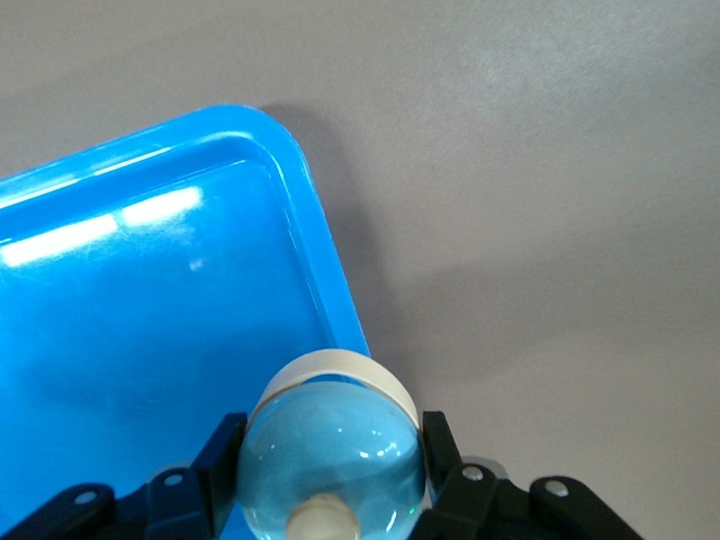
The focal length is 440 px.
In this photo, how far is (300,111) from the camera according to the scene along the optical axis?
0.723 ft

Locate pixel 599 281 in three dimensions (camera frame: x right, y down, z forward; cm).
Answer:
(12.9, 0.5, 23.6)

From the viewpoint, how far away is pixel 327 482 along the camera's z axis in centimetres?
12.1

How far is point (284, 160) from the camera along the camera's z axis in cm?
19.5

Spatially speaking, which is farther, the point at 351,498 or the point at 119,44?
the point at 119,44

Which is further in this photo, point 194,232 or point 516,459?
point 516,459

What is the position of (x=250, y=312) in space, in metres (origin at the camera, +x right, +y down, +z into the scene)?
(-0.063, 0.023, 0.245)

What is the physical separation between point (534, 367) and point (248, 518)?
0.596 feet

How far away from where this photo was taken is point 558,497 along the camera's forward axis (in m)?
0.100

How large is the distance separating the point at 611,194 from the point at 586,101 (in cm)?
4.9

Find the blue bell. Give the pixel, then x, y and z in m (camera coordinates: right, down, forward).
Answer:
(333, 451), at (-0.008, 0.051, 0.123)

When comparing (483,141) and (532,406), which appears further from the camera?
(532,406)

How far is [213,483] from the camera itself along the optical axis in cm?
11.9

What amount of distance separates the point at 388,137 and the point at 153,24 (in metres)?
0.129

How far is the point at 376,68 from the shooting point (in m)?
0.214

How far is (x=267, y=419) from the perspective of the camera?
5.26 inches

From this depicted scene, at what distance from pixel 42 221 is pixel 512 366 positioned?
272 millimetres

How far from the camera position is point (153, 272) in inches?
9.56
